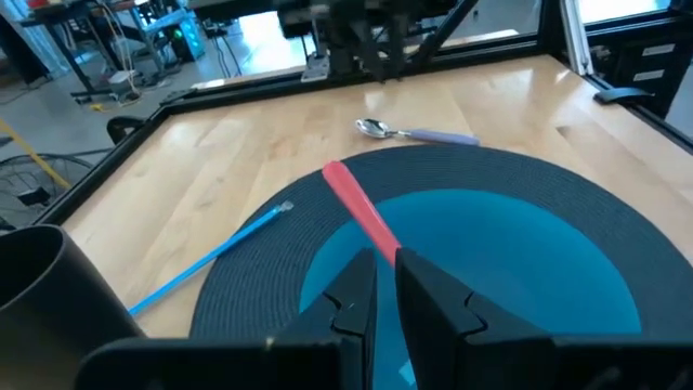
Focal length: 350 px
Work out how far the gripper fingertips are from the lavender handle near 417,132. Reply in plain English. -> I'd put it at 36.6cm.
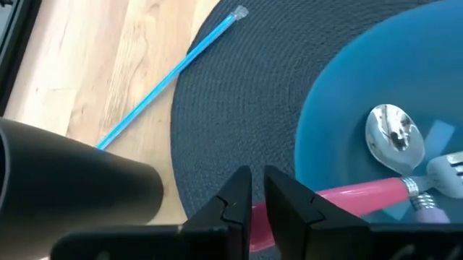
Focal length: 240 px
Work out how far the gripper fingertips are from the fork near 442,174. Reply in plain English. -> I'd put it at 12.5cm.
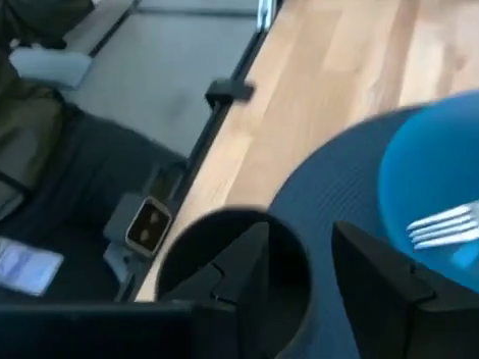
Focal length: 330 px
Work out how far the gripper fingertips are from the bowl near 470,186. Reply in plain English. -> I'd put it at 23.1cm.
